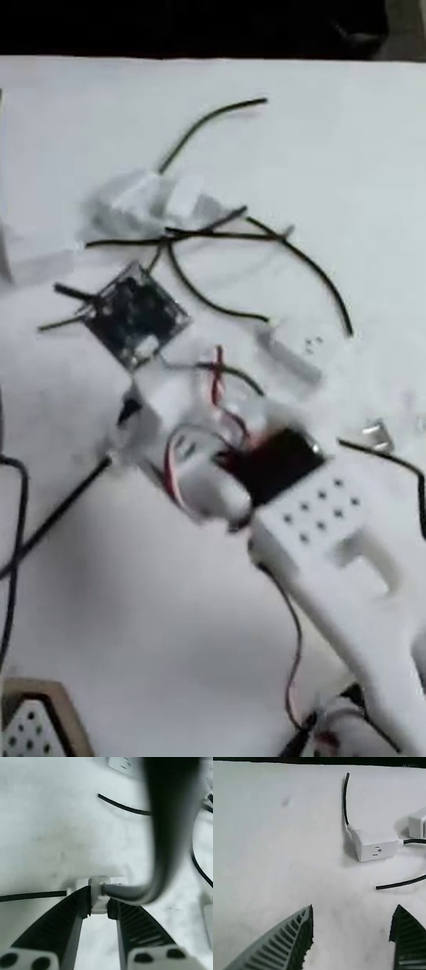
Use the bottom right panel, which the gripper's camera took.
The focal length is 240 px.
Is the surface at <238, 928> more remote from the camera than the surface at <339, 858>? No.
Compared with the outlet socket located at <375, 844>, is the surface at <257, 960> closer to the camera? Yes.
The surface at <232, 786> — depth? 34.4 cm.
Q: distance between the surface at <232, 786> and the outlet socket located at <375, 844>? 22.3 cm.
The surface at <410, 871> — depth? 25.1 cm.
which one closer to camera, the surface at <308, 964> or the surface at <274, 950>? The surface at <274, 950>.
